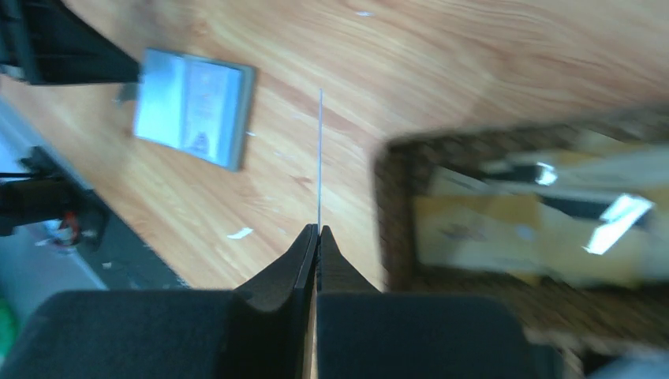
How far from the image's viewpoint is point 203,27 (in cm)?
34.5

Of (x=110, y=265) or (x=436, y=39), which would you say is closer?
(x=436, y=39)

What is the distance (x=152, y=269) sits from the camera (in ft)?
1.443

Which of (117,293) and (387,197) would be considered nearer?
(117,293)

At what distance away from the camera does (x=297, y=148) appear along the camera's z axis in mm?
313

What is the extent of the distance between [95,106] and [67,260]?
0.263 meters

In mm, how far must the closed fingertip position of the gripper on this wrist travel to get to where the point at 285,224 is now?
188

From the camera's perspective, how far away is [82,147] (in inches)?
18.83

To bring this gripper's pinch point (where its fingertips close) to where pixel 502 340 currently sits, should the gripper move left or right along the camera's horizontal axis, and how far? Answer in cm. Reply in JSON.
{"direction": "right", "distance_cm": 2.1}

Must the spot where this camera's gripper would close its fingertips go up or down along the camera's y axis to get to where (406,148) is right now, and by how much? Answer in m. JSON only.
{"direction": "up", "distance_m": 0.050}

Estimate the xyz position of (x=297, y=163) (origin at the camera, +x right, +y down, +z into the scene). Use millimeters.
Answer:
(-32, -22, 316)

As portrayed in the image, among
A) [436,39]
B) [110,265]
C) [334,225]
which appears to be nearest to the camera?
[436,39]

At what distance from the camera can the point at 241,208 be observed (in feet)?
1.169

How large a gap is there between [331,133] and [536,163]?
6.16 inches

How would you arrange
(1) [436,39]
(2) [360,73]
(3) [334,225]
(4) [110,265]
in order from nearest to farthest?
(1) [436,39]
(2) [360,73]
(3) [334,225]
(4) [110,265]

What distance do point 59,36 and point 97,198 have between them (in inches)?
10.29

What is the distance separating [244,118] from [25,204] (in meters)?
0.352

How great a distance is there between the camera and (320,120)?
0.979 ft

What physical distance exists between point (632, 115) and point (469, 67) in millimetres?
100

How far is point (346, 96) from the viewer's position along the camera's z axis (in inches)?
11.19

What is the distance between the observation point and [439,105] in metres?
0.251

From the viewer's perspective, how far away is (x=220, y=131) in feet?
1.106

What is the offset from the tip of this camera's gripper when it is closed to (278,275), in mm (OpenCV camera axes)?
(-8, 3, -61)

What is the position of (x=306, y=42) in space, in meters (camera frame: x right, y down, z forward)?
(-0.021, -0.126, 0.294)

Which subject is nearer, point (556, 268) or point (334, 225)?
point (556, 268)

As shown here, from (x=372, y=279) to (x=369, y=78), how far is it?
0.170 meters

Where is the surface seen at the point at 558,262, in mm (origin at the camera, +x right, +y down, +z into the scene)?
(146, 48, 215)
